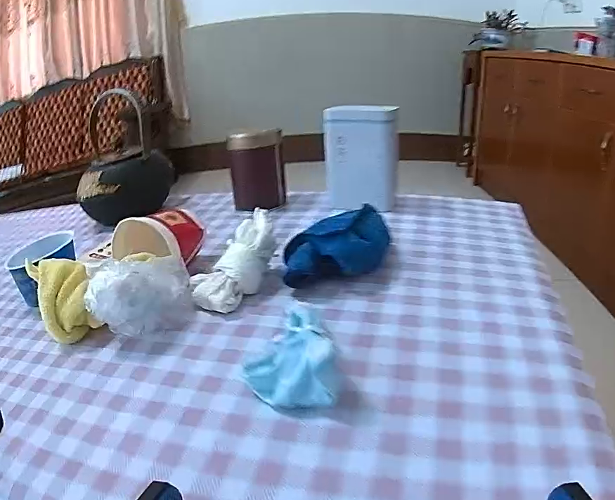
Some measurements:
**Question:** how far away is the spot at pixel (408, 403) from the camera in this shot
**Answer:** 22.2 cm

**Question:** What's the camera's distance to the spot at pixel (441, 290)?
**Answer:** 33.2 cm

**Question:** Need depth of the spot at pixel (131, 320) from the camera.
**Answer:** 29.0 cm

**Question:** Which one is farther, camera-wise: the spot at pixel (389, 402) or the spot at pixel (91, 190)?
**Answer:** the spot at pixel (91, 190)

**Question:** How far is the spot at pixel (102, 120) from me, looking through this camera?
**Answer:** 238.2 cm

**Question:** Quick one: depth of the spot at pixel (462, 42)?
**Answer:** 235.0 cm

**Question:** Distance, the spot at pixel (131, 320) to the spot at pixel (91, 190)?
**Answer:** 32.6 cm

**Question:** how far the spot at pixel (408, 403) from the spot at pixel (389, 402)
**Answer:** 1.0 cm

